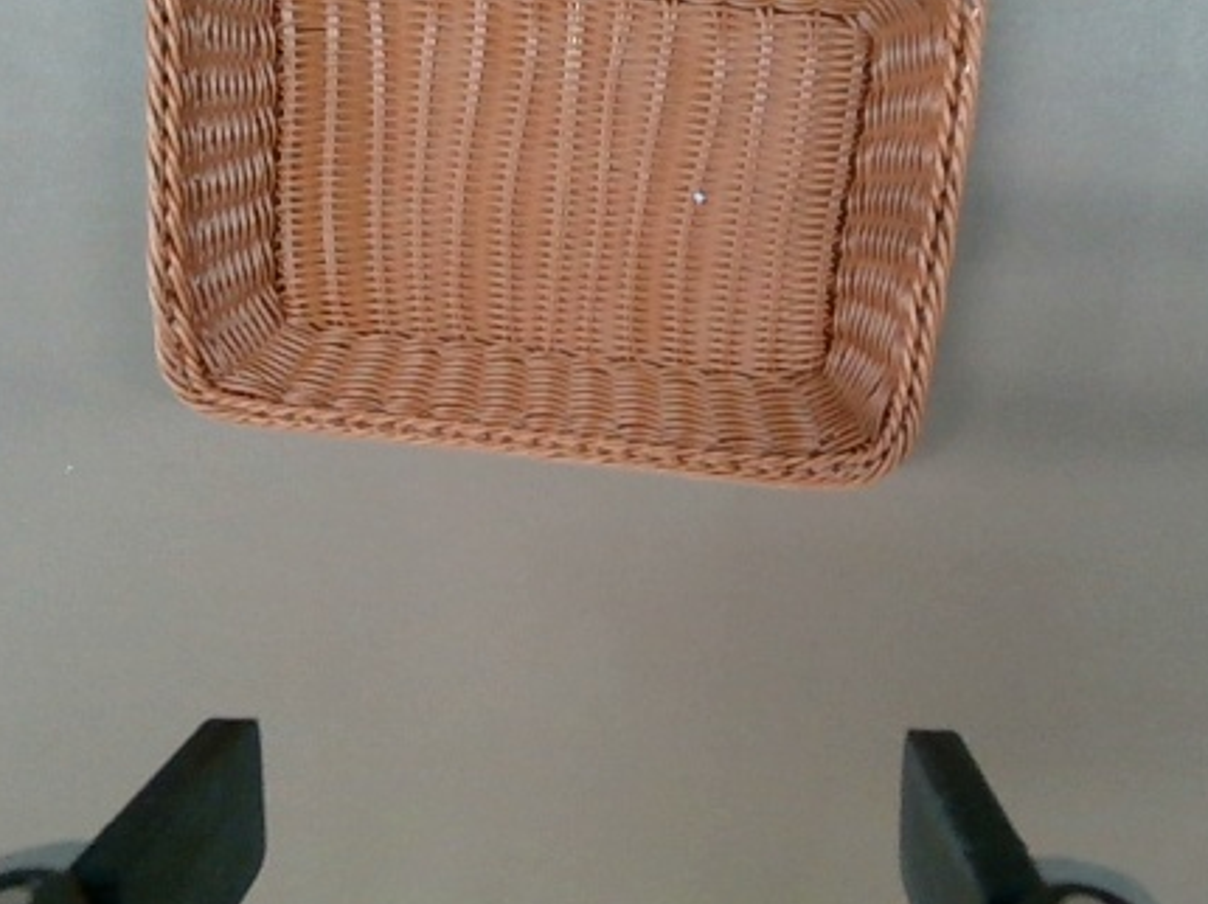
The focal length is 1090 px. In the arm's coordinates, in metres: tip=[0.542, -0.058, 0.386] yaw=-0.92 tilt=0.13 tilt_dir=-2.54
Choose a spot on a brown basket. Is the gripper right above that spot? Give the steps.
Brown basket: pixel (560, 167)
Going straight down, the gripper lands at: (636, 332)
Gap right in the image: about -0.034 m
Gap up in the image: about 0.082 m
Image right, in the arm's axes = (cos(yaw), sin(yaw)) = (cos(-0.92), sin(-0.92)) = (0.606, -0.796)
Image up, in the arm's axes = (-sin(yaw), cos(yaw)) = (0.796, 0.606)
Move = gap right * image right + gap up * image up = -0.034 * (0.606, -0.796) + 0.082 * (0.796, 0.606) = (0.045, 0.077) m
New position = tip + move = (0.542, -0.058) + (0.045, 0.077) = (0.587, 0.019) m
Distance to move = sqrt(0.045^2 + 0.077^2) = 0.089 m
Lined up (within 0.02 m)? 0.089 >= 0.02, so no
